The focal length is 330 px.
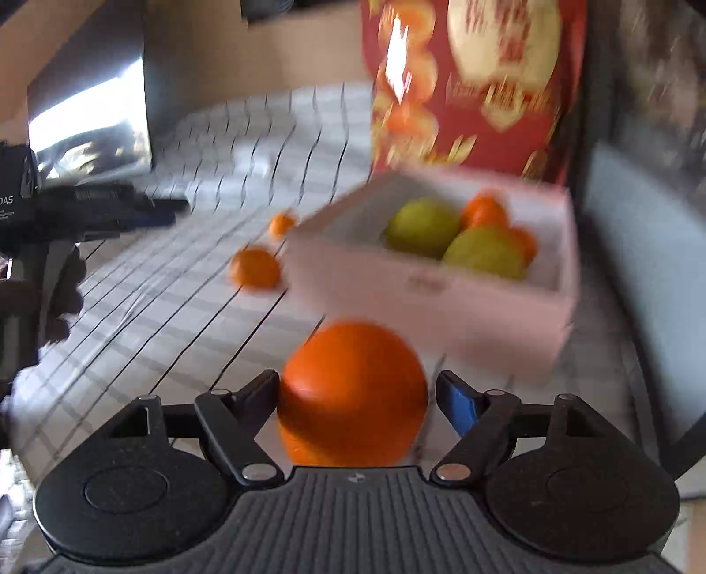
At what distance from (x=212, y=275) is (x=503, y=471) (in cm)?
33.4

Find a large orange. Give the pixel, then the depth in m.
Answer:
(353, 392), 0.103 m

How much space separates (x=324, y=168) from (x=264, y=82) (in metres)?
0.21

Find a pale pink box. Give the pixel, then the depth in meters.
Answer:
(432,291), 0.193 meters

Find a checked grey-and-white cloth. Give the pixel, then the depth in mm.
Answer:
(176, 309), 283 mm

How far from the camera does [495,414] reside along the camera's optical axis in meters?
0.08

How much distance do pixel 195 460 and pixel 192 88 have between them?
0.69 meters

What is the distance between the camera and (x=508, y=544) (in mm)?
37

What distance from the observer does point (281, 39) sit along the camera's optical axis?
1.315 ft

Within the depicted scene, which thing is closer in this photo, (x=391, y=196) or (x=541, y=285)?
(x=541, y=285)

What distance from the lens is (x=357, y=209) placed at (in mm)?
301

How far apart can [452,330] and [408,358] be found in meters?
0.10

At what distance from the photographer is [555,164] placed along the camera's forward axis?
11.38 inches

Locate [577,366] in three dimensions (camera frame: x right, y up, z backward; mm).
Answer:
(159, -49, -197)

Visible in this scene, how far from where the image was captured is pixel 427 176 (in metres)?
0.34

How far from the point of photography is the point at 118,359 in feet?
0.75

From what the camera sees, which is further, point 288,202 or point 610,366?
point 288,202

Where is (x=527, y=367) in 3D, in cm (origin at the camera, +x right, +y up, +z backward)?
(10.8, -4.3, -18.7)

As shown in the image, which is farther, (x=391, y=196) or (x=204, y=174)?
(x=204, y=174)

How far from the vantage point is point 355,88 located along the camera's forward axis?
423 mm
